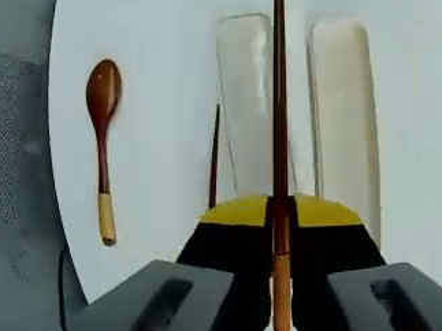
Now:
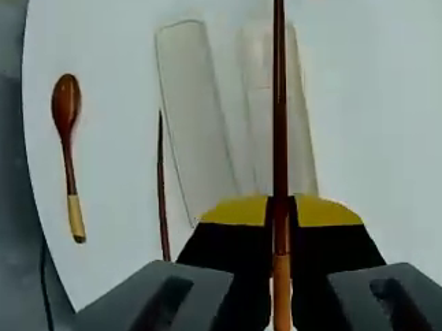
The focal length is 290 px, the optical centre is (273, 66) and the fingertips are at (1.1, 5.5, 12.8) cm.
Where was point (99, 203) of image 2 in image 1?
[133, 204]
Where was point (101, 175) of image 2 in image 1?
[139, 174]
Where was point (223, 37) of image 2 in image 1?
[294, 33]
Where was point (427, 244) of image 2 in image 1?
out of view
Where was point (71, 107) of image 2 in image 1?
[111, 97]
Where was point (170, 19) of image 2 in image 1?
[231, 11]
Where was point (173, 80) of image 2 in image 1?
[234, 73]
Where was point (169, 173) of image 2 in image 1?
[223, 175]
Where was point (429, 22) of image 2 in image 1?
out of view
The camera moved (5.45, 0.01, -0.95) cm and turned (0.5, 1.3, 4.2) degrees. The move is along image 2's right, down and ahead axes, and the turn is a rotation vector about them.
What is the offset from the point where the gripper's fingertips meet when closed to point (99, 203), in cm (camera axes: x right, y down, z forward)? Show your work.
Same point in image 1: (133, 204)
Lens distortion: too large to triangulate
Depth ≈ 22.8 cm
Right of the camera ≈ -17.6 cm
Down from the camera ≈ 13.8 cm
Offset = (right, down, depth) − fingertips = (-17.6, 13.8, 22.8) − (1.1, 5.5, 12.8) = (-18.7, 8.3, 10.0) cm
Would the fingertips close on that exact spot? no
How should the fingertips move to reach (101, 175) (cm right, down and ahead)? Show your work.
Same point in image 1: (139, 174)
Lens distortion: too large to triangulate
Depth ≈ 23.6 cm
Right of the camera ≈ -17.1 cm
Down from the camera ≈ 10.9 cm
Offset = (right, down, depth) − fingertips = (-17.1, 10.9, 23.6) − (1.1, 5.5, 12.8) = (-18.2, 5.4, 10.8) cm
Would the fingertips close on that exact spot? no
